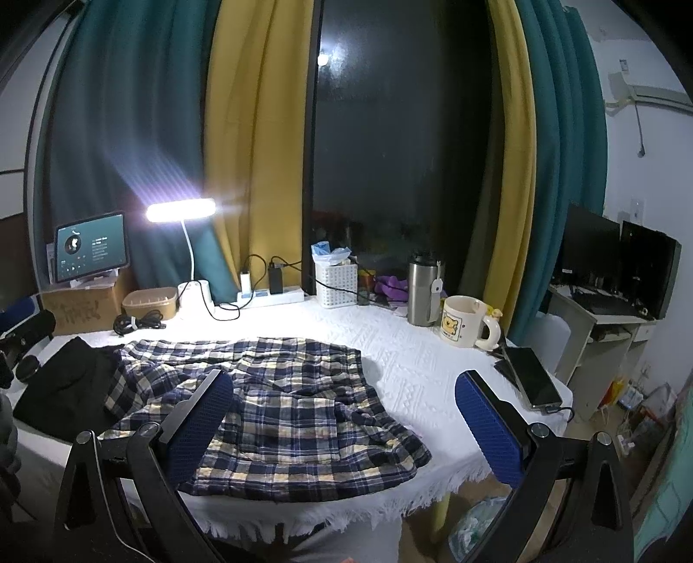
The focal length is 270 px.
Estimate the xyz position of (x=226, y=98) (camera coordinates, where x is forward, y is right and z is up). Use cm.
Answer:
(43.5, -26.9, 44.7)

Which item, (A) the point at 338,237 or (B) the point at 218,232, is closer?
(B) the point at 218,232

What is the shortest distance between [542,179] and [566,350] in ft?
2.28

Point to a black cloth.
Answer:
(65,385)

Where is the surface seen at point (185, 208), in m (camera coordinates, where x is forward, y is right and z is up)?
(0.468, -0.337, 0.186)

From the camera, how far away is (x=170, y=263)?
2.034 ft

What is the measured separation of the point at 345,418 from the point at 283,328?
1.081 ft

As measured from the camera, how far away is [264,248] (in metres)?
0.70

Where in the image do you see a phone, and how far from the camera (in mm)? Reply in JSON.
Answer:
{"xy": [530, 376], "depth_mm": 375}

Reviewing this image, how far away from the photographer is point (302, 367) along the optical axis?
16.76 inches

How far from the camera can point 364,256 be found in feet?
2.68

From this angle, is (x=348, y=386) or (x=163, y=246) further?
(x=163, y=246)

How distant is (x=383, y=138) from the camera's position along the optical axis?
2.283 feet

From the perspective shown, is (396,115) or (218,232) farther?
(396,115)

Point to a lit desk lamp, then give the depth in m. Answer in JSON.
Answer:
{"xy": [182, 212], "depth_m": 0.470}

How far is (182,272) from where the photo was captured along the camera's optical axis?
0.65 metres

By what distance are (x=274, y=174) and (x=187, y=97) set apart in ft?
1.02

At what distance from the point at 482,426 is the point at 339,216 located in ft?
2.40

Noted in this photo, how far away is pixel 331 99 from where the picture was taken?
61.5 centimetres

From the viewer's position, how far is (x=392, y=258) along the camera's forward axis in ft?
2.75
